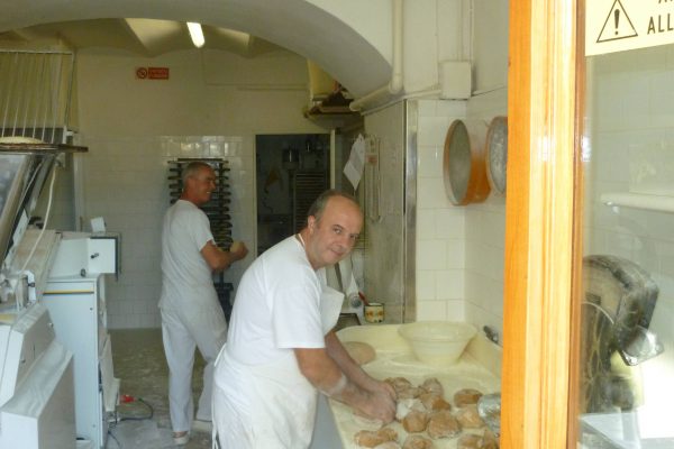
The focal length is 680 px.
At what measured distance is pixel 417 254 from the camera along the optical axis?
317 cm

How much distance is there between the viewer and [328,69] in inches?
155

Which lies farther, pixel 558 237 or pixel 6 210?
pixel 6 210

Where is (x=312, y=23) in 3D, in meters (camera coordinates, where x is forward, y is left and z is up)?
(3.29, 0.12, 0.98)

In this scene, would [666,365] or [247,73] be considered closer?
[666,365]

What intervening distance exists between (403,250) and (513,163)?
7.85 feet

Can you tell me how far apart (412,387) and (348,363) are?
28cm

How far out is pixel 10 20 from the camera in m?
3.59

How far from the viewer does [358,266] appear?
419 cm

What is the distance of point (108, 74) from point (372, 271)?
404cm

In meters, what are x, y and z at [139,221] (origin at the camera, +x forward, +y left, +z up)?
(6.78, 1.98, 0.03)

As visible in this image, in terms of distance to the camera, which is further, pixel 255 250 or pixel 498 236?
pixel 255 250

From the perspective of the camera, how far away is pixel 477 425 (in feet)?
7.39

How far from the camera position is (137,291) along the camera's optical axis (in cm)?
683

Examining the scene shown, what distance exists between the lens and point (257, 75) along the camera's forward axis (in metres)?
6.82

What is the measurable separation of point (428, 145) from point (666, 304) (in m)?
1.98

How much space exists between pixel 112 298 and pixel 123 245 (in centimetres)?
55

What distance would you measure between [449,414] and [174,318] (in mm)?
2379

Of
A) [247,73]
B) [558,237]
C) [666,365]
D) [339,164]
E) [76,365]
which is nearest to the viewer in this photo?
[558,237]

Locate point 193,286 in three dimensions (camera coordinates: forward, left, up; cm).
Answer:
(415, 88, -38)

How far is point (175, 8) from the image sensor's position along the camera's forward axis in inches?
139

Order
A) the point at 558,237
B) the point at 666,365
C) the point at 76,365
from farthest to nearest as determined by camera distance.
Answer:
1. the point at 76,365
2. the point at 666,365
3. the point at 558,237

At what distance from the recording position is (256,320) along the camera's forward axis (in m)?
2.28
